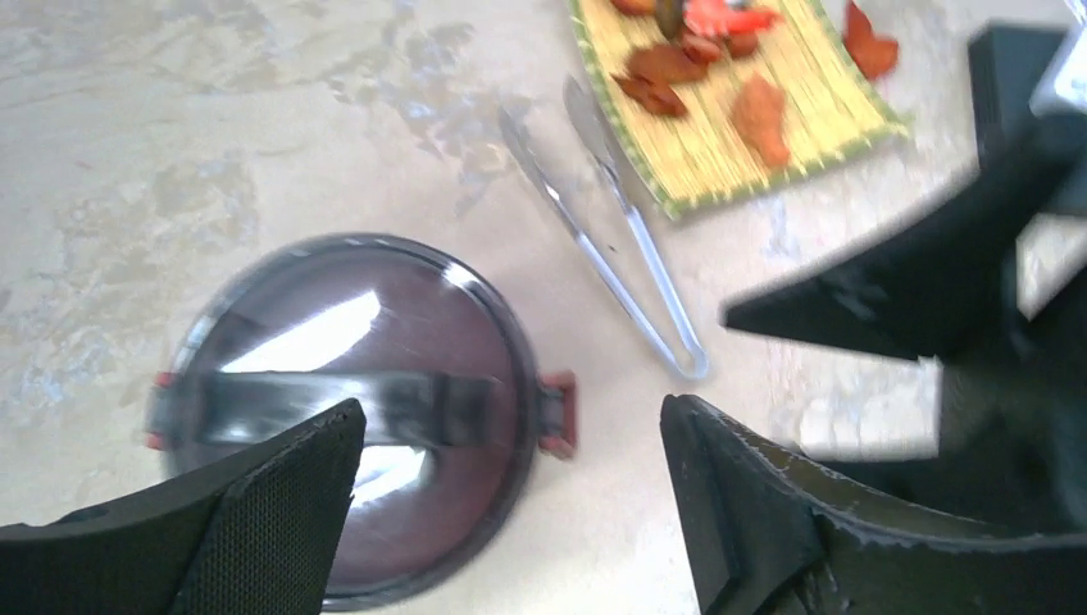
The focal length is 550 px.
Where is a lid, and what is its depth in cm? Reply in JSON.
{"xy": [364, 319], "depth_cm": 21.1}
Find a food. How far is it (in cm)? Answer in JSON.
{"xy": [756, 114], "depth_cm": 41.0}
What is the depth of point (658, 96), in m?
0.421
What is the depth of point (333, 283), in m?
0.214
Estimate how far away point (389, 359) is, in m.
0.207
